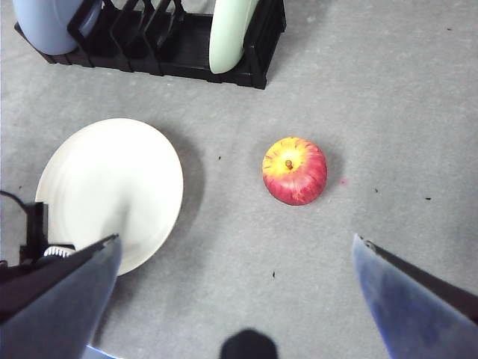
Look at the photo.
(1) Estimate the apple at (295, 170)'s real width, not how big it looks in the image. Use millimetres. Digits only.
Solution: 66
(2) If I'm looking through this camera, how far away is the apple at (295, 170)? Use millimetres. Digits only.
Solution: 346
